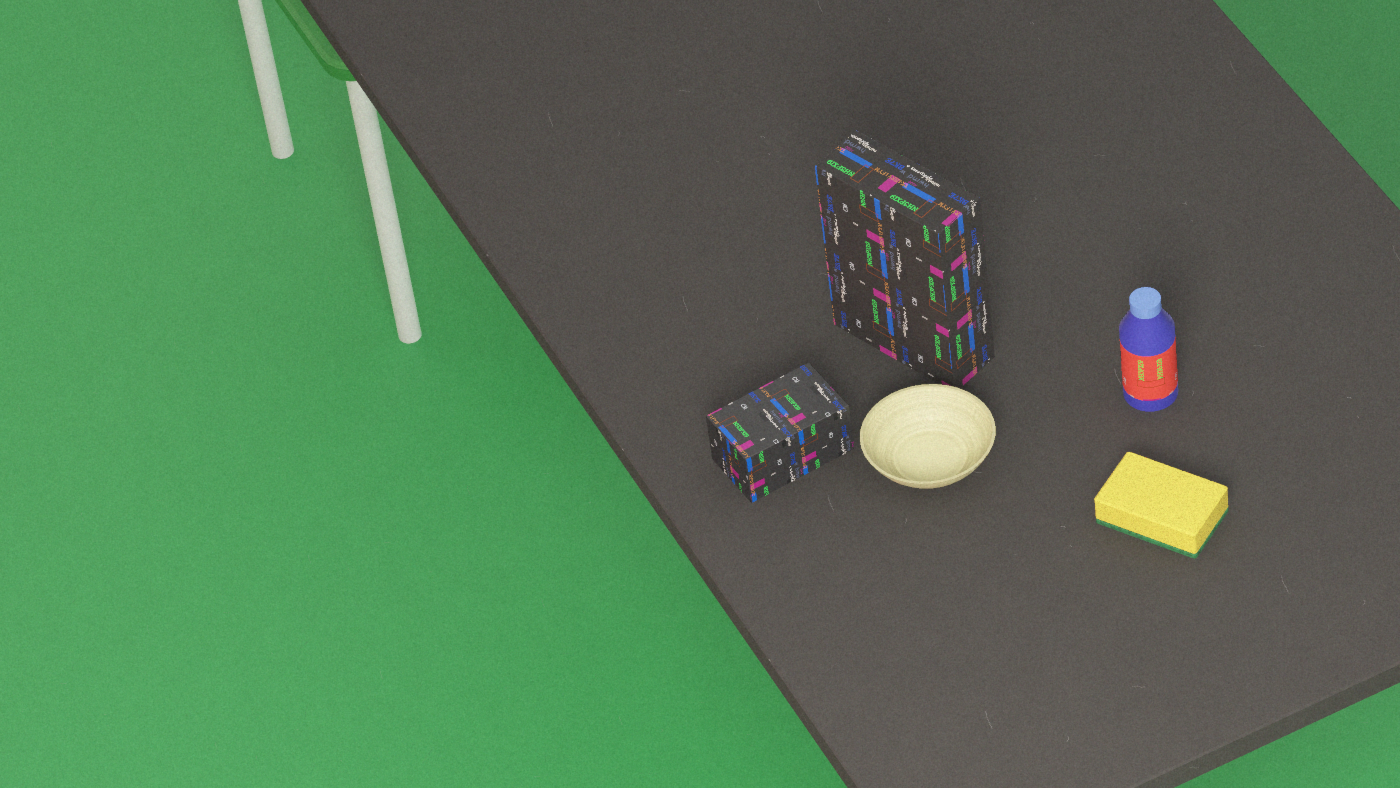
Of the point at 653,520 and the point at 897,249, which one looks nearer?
the point at 897,249

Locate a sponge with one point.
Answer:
(1161, 505)

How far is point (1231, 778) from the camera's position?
5.83 meters

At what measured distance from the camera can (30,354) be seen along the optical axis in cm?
647.7

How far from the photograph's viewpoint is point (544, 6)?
18.543ft

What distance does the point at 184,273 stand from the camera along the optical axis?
6.55m

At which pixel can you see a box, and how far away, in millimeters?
(780, 432), 5106 millimeters

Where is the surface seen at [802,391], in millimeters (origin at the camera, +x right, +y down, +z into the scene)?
(99, -2, 5140)

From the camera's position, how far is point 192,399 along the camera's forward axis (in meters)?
6.40

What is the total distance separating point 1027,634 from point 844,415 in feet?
0.99

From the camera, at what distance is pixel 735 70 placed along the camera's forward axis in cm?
555.3

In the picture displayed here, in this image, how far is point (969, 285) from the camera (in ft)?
16.84

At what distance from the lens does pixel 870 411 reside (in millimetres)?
5147

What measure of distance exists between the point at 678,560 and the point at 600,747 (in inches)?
11.23

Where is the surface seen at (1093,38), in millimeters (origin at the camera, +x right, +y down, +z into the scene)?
(408, -368, 5531)

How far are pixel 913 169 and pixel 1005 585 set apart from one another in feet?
1.35

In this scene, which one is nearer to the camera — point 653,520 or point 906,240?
point 906,240

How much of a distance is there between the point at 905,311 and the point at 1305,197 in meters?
0.45

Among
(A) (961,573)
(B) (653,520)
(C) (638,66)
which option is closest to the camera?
(A) (961,573)
